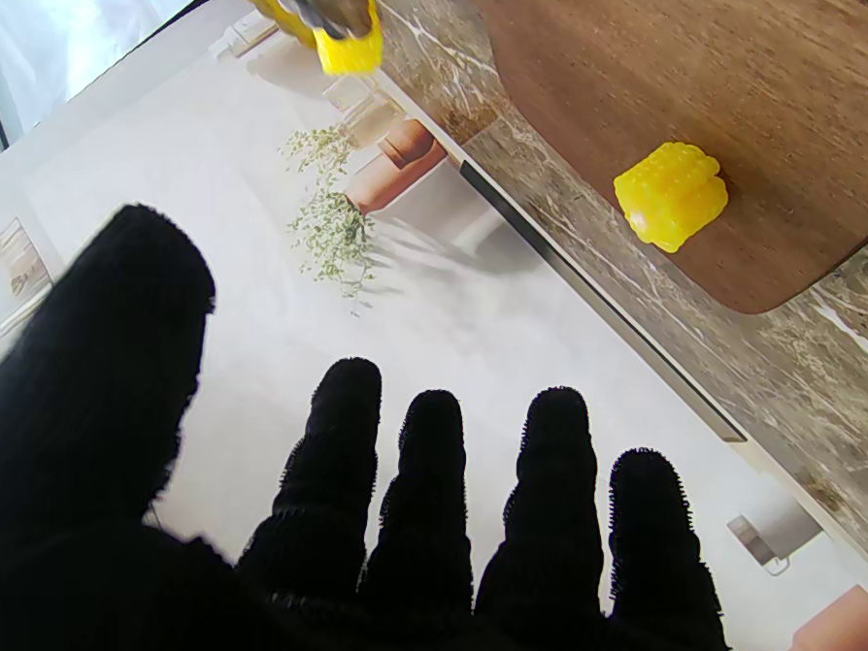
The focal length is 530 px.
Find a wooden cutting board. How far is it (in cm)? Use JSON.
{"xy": [808, 72], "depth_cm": 18.0}
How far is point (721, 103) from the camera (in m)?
0.224
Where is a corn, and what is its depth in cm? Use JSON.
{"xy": [670, 190], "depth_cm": 25.1}
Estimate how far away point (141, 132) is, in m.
1.021
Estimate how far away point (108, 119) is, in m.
1.063
